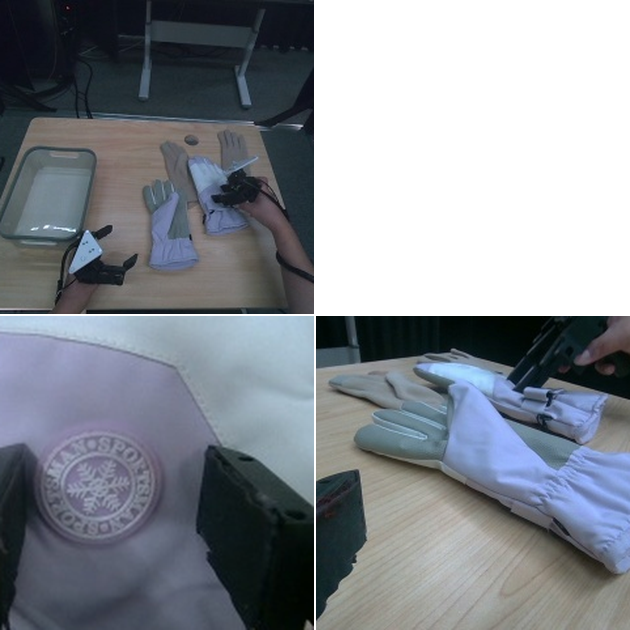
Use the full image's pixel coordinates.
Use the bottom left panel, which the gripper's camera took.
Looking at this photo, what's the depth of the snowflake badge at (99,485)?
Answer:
The camera is 9.1 cm from the snowflake badge at (99,485).
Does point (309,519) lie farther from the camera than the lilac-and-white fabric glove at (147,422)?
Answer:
no
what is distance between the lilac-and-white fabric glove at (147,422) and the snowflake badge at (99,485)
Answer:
1.8 cm
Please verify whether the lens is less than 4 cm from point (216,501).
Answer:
no
